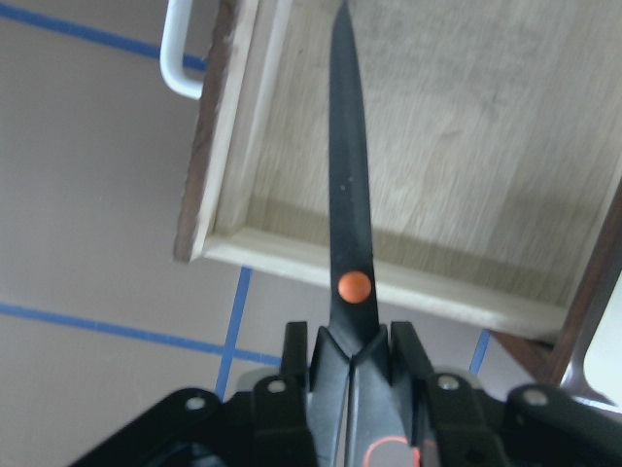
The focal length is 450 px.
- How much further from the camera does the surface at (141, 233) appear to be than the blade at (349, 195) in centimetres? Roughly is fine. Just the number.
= 25
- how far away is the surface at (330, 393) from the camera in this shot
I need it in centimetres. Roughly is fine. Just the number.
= 14
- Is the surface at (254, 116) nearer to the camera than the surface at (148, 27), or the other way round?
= surface at (254, 116)
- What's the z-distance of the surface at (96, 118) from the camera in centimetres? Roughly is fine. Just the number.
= 37
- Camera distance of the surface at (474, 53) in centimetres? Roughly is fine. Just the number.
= 30
